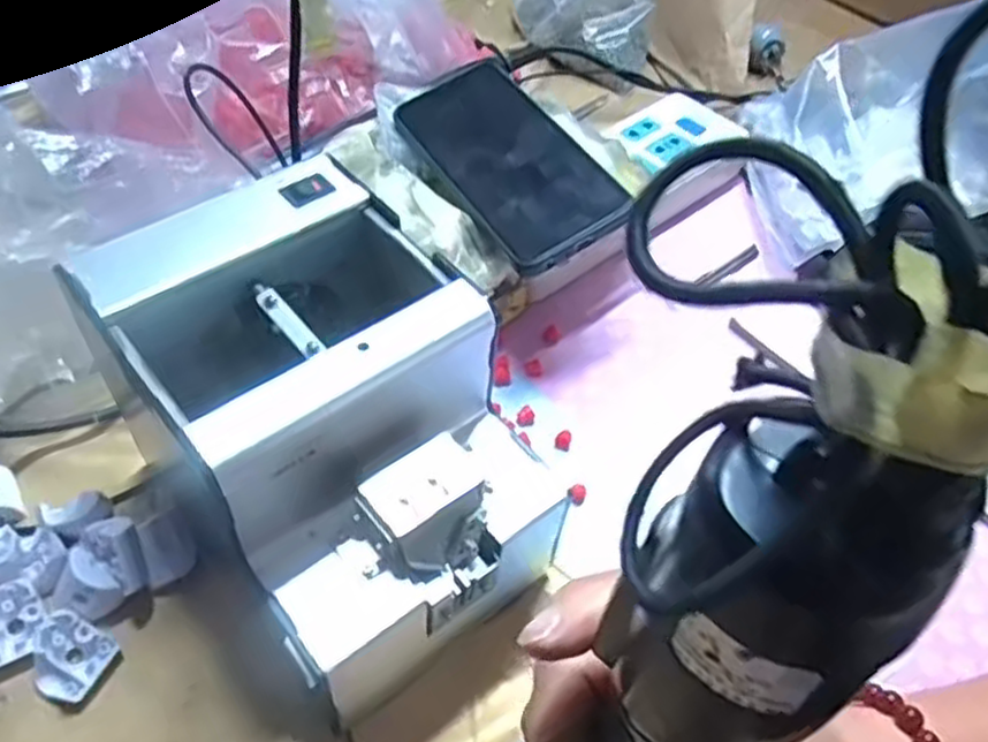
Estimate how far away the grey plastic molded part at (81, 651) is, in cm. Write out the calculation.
Edge pixels: (92, 624), (40, 694)
Real span across the view ≈ 3.7 cm
Span in the image = √((92 - 40)² + (694 - 624)²) = 87 px
Focal length ≈ 820 px
Distance from the camera = focal length · real span / span in the image = 820 · 3.7 / 87 = 34.9 cm
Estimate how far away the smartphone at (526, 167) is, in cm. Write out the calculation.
Edge pixels: (444, 80), (587, 245)
Real span across the view ≈ 12.7 cm
Span in the image = √((587 - 444)² + (245 - 80)²) = 218 px
Distance from the camera = focal length · real span / span in the image = 820 · 12.7 / 218 = 47.8 cm
